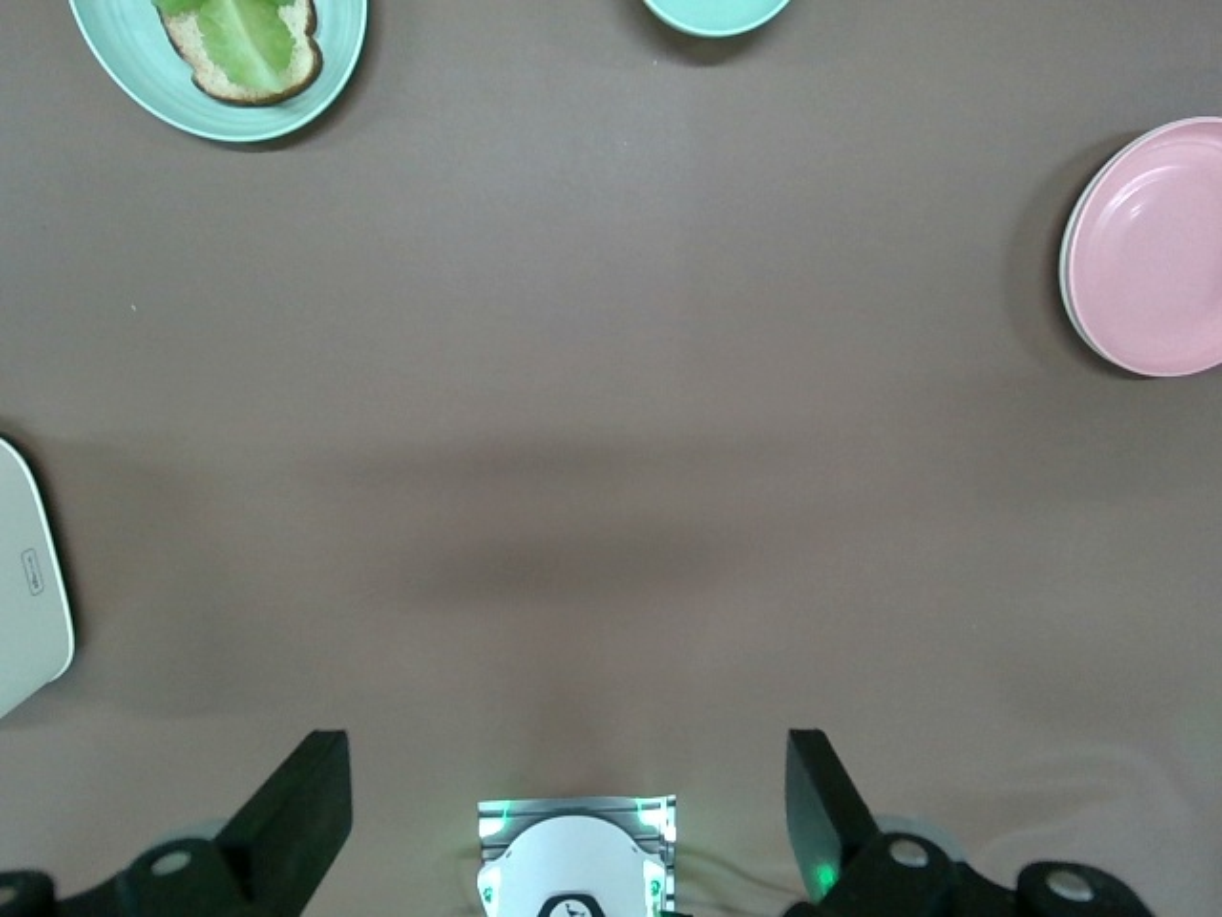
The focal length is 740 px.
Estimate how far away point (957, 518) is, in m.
0.665
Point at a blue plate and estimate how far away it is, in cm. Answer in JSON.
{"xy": [128, 42], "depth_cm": 52.2}
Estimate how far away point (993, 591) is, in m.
0.686
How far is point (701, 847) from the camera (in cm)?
74.5
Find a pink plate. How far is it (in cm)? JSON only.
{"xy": [1142, 247], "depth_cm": 60.0}
